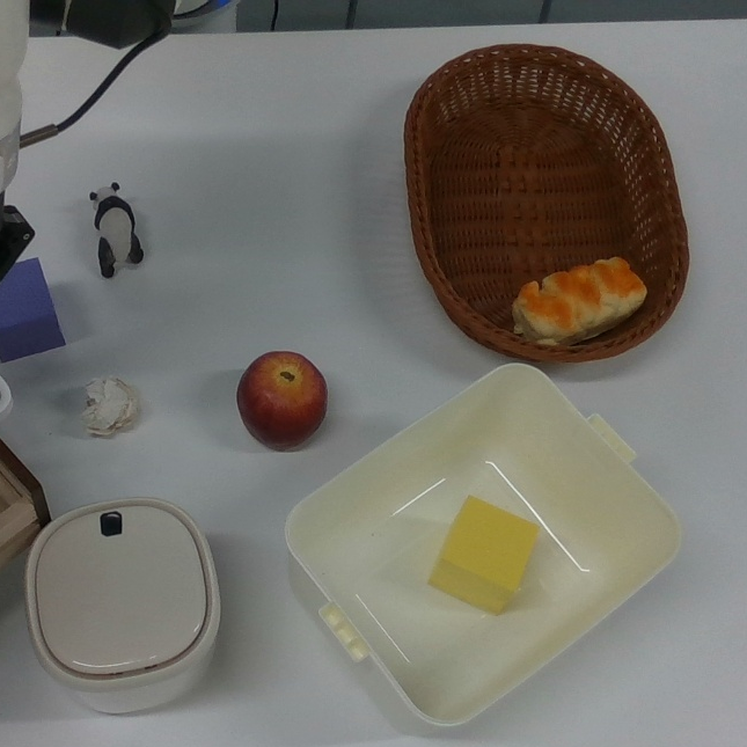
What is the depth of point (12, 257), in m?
0.740
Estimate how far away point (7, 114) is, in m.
0.572
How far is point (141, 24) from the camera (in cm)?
59.1
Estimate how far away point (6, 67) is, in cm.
53.6
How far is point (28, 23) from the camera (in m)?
0.535
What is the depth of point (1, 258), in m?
0.735
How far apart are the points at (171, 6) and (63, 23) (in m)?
0.064
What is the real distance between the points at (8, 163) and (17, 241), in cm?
12.6
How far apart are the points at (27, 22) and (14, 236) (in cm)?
21.4
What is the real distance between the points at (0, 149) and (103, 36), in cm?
9.5
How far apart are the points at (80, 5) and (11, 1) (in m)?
0.084
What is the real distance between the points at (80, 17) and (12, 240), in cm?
18.7
